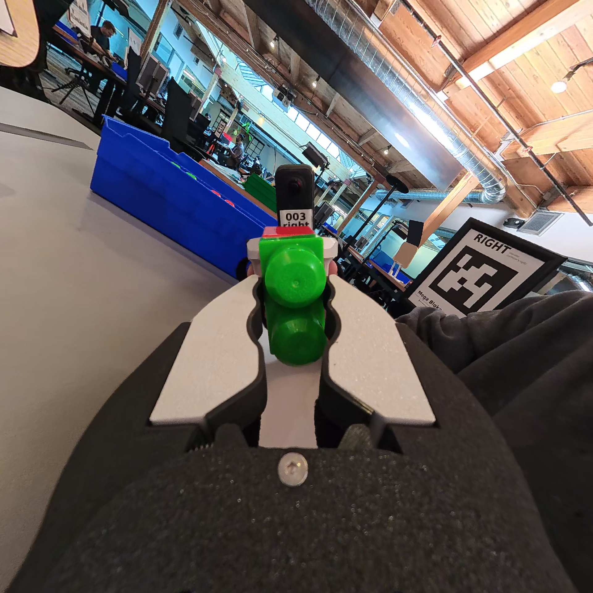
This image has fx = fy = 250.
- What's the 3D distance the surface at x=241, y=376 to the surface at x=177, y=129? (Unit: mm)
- 2471 millimetres
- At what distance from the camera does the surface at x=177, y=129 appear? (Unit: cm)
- 194.6 centimetres
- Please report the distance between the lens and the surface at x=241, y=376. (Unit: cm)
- 7.2 centimetres
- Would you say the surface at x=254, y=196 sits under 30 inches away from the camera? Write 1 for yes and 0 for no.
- 0
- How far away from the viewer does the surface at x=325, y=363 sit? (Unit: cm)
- 7.6 centimetres
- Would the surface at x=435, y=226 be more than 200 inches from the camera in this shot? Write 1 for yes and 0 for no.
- 0
